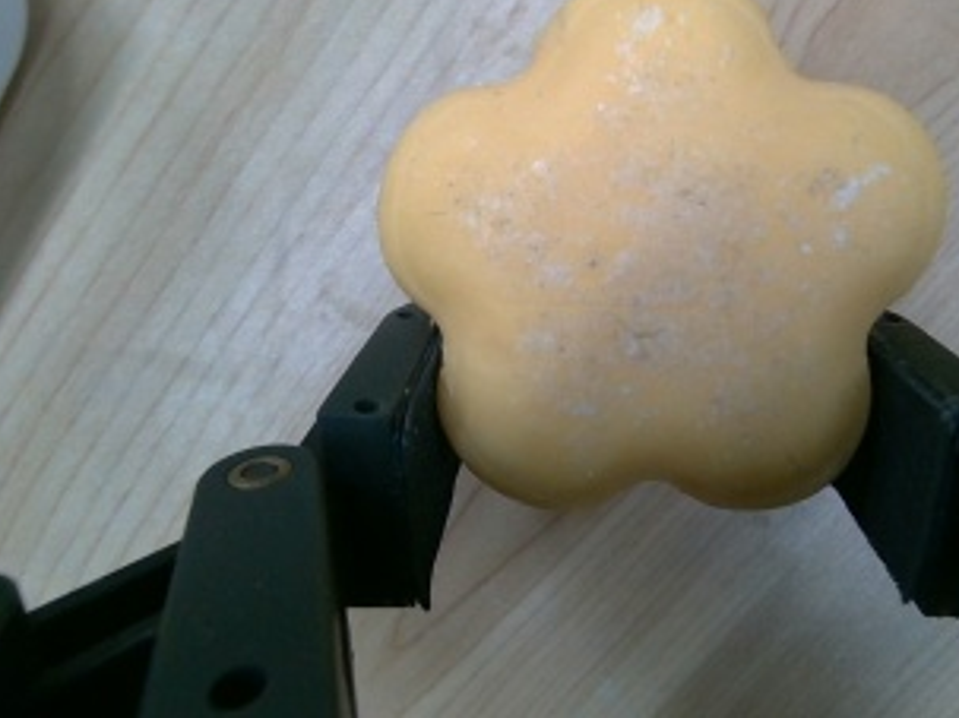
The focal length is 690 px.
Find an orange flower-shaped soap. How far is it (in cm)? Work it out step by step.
Pixel: (666, 207)
Opposite edges: (396, 148), (866, 337)
Span in pixels = sqrt((866 - 396)**2 + (337 - 148)**2) = 507 px
Actual span ~ 5.5 cm
Depth = focal length * actual span / span in pixels = 690 * 5.5 / 507 = 7.5 cm
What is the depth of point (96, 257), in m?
0.122
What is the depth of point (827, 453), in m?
0.077
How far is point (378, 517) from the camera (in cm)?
7.2
